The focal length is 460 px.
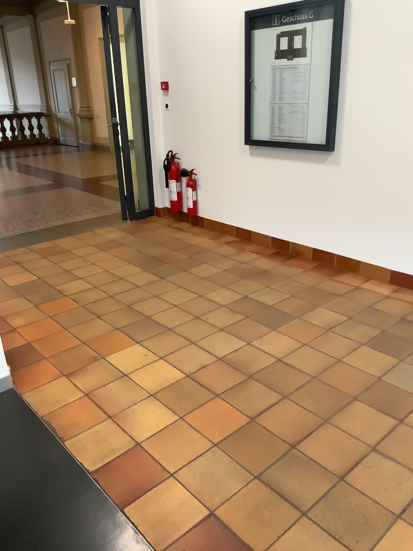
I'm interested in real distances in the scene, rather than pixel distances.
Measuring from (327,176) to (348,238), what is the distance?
0.56m

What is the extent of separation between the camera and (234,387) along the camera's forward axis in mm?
2467

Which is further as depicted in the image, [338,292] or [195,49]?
[195,49]

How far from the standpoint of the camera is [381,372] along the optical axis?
2.55 meters

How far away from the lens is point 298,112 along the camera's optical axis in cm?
389

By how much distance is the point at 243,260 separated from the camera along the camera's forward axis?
4.23 meters

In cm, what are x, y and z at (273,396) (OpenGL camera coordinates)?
(35, -66, -239)

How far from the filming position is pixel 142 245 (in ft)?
15.3

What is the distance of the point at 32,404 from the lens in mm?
2352

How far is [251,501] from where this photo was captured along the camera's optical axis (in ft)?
5.84

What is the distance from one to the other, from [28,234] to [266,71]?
298 centimetres

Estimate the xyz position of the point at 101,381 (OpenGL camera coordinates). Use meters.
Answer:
(-0.58, -0.62, -2.54)

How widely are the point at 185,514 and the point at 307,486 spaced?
0.50 metres

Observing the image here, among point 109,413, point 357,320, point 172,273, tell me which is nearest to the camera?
point 109,413

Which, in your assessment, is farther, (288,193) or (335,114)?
(288,193)

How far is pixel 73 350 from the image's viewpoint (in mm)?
2828

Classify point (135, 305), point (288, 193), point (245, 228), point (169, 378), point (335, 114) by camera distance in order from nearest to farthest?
point (169, 378), point (135, 305), point (335, 114), point (288, 193), point (245, 228)

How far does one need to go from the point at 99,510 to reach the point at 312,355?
4.90 ft

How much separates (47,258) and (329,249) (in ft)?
8.65

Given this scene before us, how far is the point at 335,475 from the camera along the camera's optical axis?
189 cm

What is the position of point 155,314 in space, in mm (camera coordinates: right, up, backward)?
(-362, -319, -3266)

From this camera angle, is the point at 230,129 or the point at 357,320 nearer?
the point at 357,320

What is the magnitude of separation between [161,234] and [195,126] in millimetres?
1216
